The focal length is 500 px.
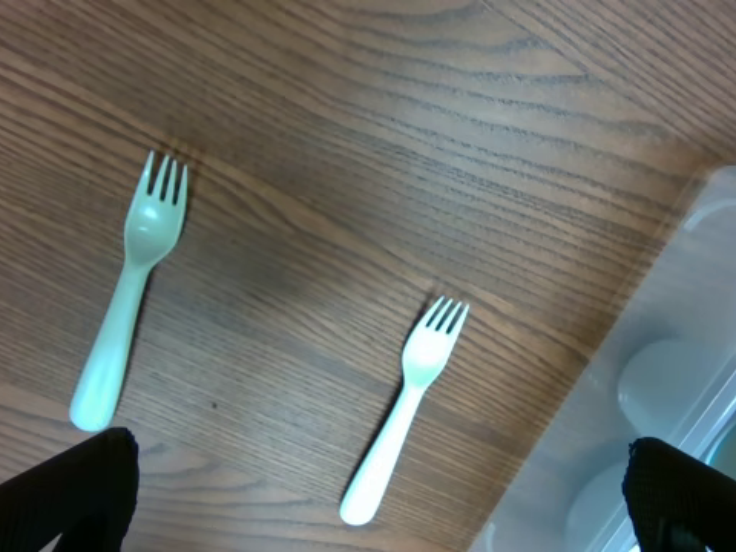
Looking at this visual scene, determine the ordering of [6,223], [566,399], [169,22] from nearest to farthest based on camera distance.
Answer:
[169,22] < [6,223] < [566,399]

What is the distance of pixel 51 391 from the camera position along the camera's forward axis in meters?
0.273

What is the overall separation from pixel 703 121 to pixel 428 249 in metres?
0.156

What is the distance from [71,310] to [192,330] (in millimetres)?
61

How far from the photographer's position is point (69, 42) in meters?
0.223

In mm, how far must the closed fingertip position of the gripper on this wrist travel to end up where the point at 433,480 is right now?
234

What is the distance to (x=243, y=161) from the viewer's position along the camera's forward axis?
0.795 ft

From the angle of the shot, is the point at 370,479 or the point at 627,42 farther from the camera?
the point at 370,479

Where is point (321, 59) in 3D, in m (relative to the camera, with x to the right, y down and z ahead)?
(-0.021, -0.100, 0.230)

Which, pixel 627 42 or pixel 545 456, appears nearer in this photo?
pixel 627 42

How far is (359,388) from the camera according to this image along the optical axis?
0.931 feet

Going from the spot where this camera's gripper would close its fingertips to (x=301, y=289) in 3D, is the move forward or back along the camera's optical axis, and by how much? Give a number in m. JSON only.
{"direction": "forward", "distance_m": 0.168}

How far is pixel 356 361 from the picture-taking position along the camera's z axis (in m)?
0.278

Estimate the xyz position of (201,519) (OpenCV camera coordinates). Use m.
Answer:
(-0.101, 0.148, 0.305)

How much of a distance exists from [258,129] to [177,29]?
5.4cm

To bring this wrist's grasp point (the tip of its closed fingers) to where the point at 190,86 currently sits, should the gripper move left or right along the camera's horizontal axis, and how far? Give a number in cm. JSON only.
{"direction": "left", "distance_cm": 8.3}

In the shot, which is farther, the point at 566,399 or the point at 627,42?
the point at 566,399

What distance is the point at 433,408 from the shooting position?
291mm

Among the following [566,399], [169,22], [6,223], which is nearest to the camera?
[169,22]

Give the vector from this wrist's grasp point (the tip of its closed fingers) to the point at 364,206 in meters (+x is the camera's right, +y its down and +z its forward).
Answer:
(-0.004, -0.069, 0.157)

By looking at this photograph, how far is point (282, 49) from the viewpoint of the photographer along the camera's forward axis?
22.8 centimetres

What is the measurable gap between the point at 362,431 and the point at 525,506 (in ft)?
0.397

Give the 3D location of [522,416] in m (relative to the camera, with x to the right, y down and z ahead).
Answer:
(0.093, 0.085, 0.296)

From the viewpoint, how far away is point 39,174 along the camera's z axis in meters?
0.239

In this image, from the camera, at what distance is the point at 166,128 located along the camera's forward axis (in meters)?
0.236

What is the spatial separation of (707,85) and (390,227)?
175 mm

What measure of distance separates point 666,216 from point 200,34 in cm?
25.1
